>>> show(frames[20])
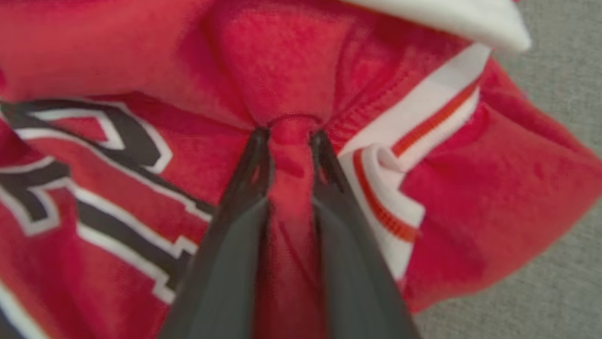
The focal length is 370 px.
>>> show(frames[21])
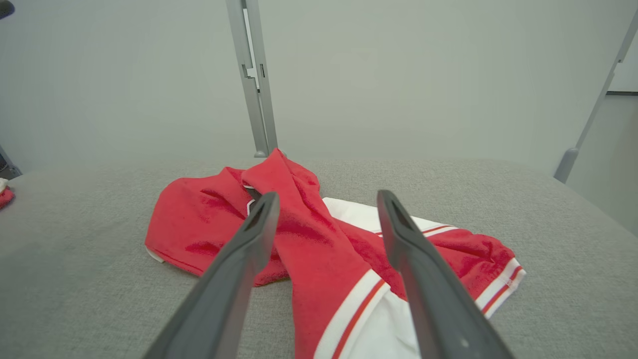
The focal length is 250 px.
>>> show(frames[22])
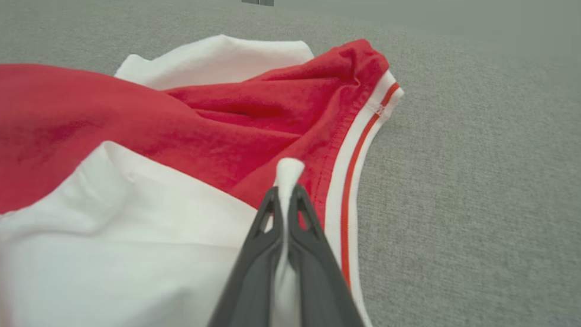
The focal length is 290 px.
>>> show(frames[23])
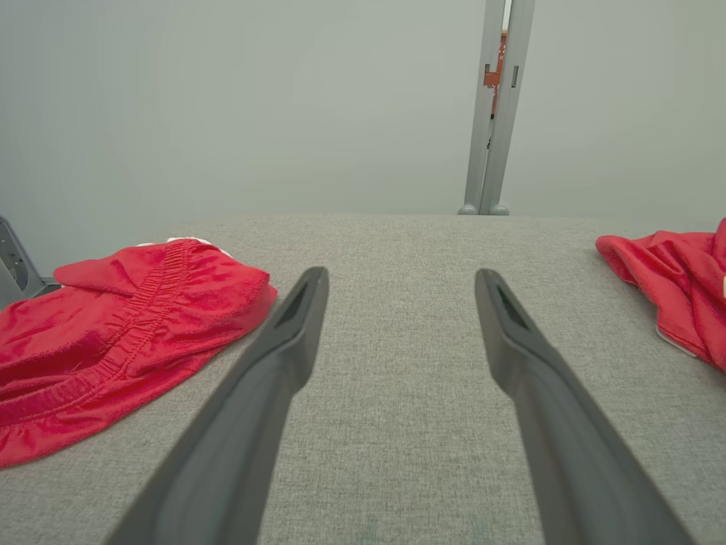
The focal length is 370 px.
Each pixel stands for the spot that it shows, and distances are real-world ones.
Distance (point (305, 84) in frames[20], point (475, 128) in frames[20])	52 mm.
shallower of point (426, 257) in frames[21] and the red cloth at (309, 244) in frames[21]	Point (426, 257) in frames[21].
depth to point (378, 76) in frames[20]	101 mm.
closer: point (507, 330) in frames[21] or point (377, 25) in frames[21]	Point (507, 330) in frames[21].
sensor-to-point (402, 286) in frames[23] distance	297 mm.
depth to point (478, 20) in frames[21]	589 mm.
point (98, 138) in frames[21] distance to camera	805 mm.
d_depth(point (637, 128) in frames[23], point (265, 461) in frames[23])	559 mm.
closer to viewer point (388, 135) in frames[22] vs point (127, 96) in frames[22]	Point (127, 96) in frames[22].
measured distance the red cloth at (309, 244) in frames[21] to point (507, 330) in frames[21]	162 mm.
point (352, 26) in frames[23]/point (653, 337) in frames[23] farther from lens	Point (352, 26) in frames[23].
